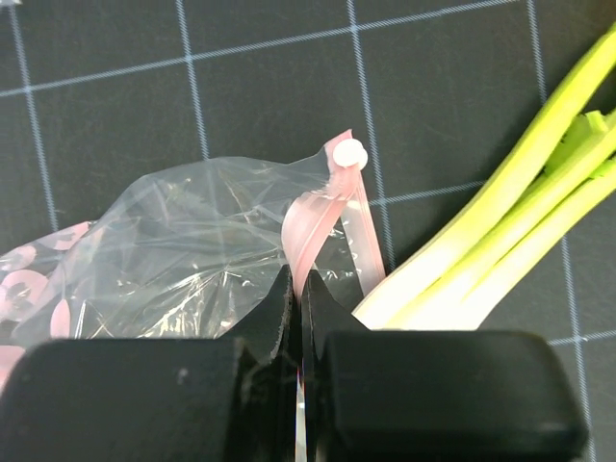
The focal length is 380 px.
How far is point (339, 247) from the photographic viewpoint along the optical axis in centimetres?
23.2

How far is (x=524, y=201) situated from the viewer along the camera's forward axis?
21.1 cm

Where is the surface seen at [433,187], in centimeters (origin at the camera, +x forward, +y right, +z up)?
(23.4, 7.7, 2.8)

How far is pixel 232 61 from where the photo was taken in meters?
0.232

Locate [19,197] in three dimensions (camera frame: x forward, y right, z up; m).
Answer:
(0.238, -0.184, 0.022)

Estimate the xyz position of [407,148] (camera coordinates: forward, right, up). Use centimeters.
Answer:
(23.3, 6.1, 5.2)

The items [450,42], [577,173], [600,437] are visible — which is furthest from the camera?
[450,42]

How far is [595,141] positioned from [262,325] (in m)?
0.208

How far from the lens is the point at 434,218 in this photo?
23.5cm

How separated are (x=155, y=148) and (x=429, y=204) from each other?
17.5cm

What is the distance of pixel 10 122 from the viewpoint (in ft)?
0.774

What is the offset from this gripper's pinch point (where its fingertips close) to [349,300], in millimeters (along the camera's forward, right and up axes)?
(84, 29, -24)

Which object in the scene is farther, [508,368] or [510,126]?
[510,126]

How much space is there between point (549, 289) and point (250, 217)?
192 mm

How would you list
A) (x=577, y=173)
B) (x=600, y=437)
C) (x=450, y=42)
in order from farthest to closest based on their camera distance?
(x=450, y=42)
(x=577, y=173)
(x=600, y=437)

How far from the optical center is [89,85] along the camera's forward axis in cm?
23.4

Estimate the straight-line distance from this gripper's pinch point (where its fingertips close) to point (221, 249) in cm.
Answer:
9.8

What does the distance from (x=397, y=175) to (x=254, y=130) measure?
93mm

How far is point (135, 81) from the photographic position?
234 mm

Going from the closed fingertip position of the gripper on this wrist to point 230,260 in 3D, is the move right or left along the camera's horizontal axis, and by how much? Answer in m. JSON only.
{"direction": "left", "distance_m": 0.045}

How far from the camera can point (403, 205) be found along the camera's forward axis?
0.235 meters

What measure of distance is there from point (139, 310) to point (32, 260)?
75mm

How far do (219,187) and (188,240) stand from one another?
38mm

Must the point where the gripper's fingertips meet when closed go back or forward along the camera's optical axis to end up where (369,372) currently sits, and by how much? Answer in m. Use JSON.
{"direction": "back", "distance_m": 0.117}

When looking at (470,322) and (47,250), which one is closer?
(470,322)

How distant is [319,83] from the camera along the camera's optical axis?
232 millimetres

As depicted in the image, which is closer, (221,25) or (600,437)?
(600,437)
